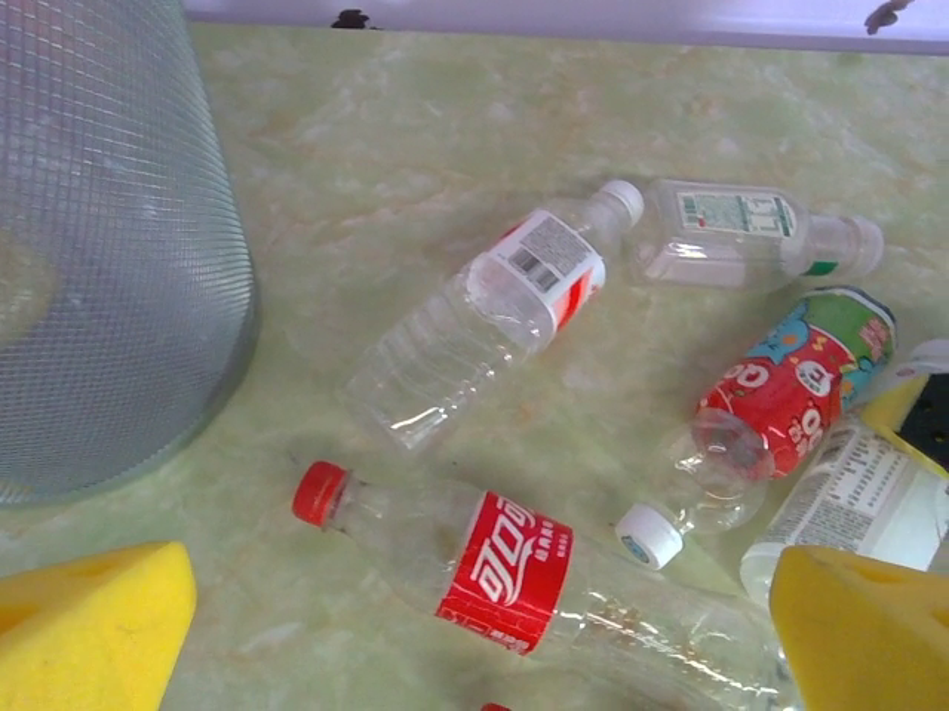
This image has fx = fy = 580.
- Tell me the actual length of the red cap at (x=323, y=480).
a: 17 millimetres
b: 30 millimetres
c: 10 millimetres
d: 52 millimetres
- b
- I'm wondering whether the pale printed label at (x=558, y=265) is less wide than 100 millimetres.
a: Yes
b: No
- a
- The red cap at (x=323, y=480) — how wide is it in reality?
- 19 millimetres
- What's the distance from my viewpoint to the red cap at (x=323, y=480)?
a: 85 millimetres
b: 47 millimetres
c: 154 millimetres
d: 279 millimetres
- d
